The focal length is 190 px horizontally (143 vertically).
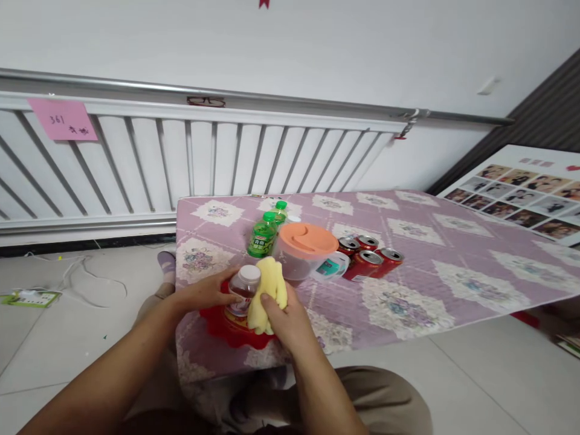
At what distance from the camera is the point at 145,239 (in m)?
0.963

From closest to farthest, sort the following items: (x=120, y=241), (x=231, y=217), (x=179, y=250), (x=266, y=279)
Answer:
(x=266, y=279) → (x=179, y=250) → (x=231, y=217) → (x=120, y=241)

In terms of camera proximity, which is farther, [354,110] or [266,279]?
[354,110]

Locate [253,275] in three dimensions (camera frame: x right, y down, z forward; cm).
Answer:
(-6.4, 13.6, 33.2)

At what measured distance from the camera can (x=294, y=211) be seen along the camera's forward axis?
91.7cm

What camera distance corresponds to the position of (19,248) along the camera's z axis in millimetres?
669

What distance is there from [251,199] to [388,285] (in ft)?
2.141

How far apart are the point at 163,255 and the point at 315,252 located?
32.13 inches

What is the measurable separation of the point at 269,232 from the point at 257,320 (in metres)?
0.317

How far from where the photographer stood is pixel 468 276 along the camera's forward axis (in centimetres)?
78.7

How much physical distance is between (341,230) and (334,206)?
0.244 meters

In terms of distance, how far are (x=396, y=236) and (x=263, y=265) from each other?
2.334ft

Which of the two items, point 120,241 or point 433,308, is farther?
point 120,241

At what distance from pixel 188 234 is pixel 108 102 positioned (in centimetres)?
59.2

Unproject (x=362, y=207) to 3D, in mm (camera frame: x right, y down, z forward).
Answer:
(342, -63, 1110)

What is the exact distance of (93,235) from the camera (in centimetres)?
76.7

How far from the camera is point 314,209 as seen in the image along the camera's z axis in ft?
3.203

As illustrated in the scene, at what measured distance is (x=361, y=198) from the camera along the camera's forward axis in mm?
1245

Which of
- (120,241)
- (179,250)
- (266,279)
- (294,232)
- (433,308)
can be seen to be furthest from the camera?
(120,241)

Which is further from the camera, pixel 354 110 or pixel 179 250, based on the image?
pixel 354 110

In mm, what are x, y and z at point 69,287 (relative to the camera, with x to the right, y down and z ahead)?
(-1061, 464, 659)

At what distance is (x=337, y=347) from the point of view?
0.427 meters

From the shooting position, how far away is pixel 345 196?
1.229 meters
